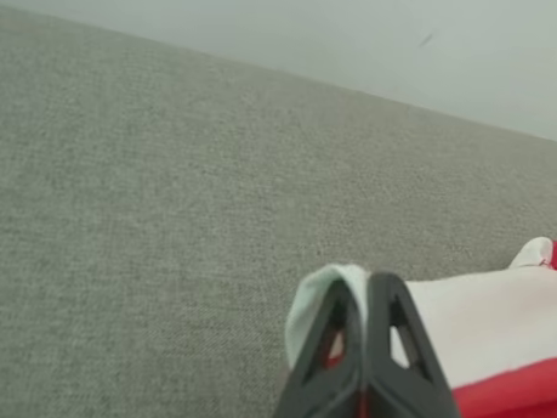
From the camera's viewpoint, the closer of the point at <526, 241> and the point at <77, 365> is the point at <77, 365>.
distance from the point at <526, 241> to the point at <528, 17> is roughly 29.1 centimeters
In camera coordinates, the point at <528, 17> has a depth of 48.6 centimeters.
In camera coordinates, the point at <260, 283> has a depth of 19.5 centimeters.
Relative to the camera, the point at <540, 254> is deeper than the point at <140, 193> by 3.7 centimeters.
